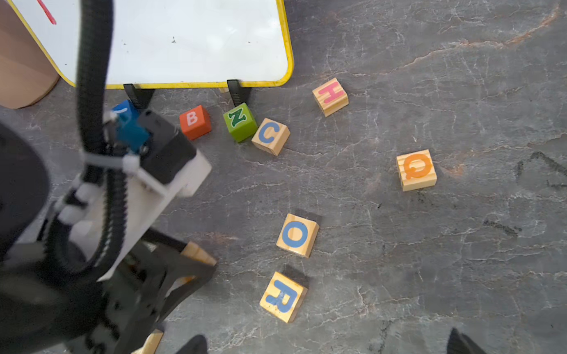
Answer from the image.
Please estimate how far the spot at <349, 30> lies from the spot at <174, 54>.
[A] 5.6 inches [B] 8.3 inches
B
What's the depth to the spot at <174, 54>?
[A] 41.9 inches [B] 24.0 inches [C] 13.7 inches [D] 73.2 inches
C
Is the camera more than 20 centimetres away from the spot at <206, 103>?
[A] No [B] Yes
B
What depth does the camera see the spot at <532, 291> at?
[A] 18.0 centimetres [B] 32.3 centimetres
A
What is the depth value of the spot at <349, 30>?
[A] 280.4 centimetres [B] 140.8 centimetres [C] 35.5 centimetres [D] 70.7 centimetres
C
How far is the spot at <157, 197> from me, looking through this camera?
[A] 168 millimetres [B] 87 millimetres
A
